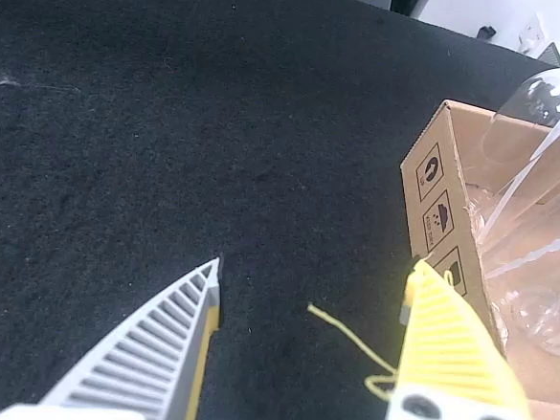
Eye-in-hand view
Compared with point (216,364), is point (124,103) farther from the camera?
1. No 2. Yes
2
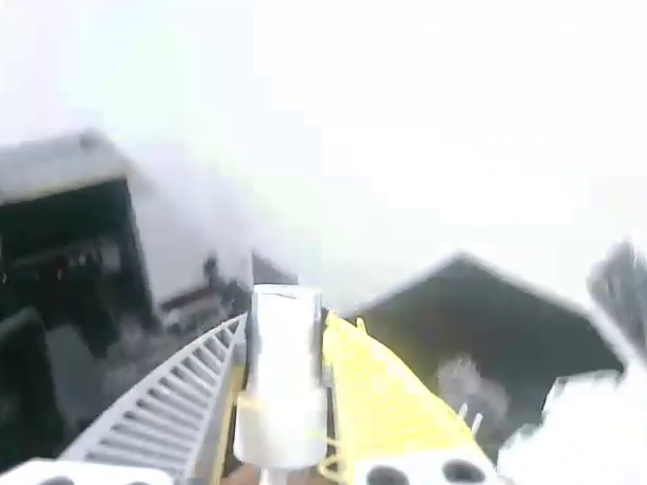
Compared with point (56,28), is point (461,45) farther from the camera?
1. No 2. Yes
1
